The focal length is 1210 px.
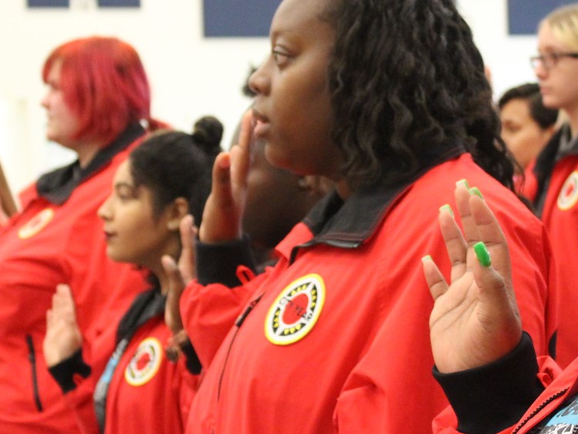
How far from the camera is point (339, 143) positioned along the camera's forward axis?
80.5 inches

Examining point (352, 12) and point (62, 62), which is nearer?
point (352, 12)

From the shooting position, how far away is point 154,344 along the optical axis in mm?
2872

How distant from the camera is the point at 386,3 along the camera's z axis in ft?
6.63

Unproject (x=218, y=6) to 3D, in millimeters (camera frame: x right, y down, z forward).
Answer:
(-586, -1759, 10129)

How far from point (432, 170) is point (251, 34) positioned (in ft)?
27.4

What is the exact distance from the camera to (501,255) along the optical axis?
1.54 m

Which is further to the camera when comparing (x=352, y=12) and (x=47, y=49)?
(x=47, y=49)

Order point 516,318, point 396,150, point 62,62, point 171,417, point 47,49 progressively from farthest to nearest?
1. point 47,49
2. point 62,62
3. point 171,417
4. point 396,150
5. point 516,318

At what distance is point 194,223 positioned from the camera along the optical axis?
9.84 feet

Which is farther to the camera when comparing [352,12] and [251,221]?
[251,221]

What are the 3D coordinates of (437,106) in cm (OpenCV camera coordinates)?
(25, -18, 200)

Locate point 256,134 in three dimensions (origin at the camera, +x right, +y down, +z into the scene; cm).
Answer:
(-6, -14, 211)

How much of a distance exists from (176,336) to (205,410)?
0.62m

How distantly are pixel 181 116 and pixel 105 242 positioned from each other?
6734 millimetres

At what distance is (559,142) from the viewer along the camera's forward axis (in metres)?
4.10

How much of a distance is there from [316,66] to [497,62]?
8.70 meters

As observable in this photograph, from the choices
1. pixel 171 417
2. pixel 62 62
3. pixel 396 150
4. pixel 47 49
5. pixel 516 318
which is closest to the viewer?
pixel 516 318

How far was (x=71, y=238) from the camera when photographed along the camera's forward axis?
3.48m

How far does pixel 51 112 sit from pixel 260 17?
6.64 metres

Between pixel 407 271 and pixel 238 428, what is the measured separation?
358 mm

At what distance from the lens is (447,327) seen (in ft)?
5.19

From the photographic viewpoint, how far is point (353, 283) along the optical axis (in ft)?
6.14
